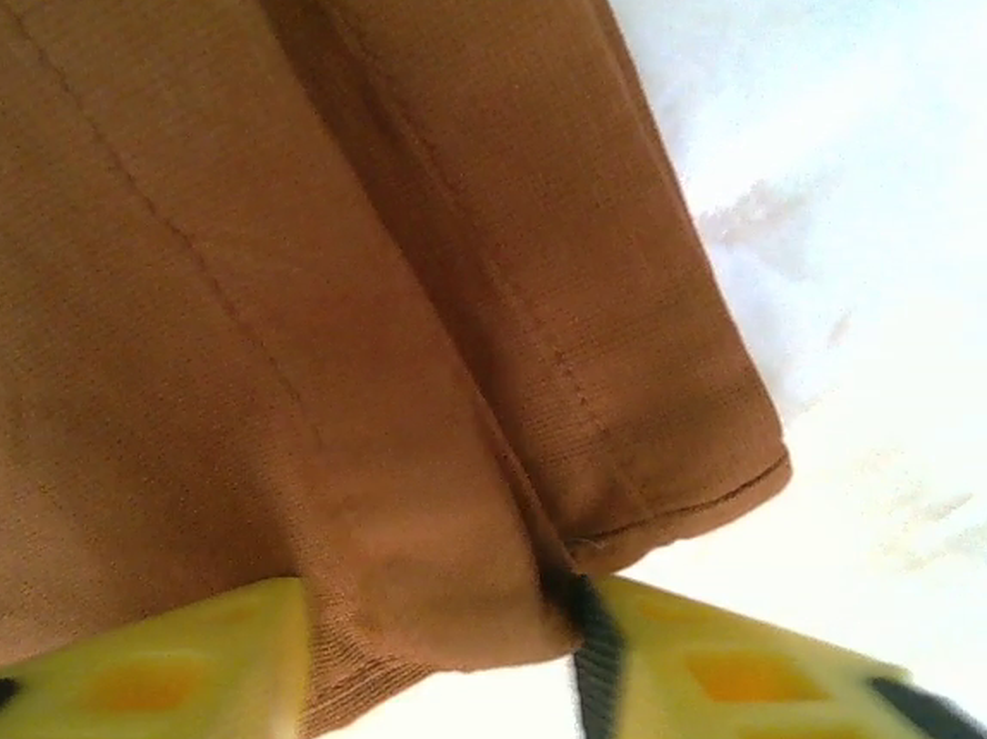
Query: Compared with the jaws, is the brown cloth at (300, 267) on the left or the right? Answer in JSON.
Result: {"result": "left"}
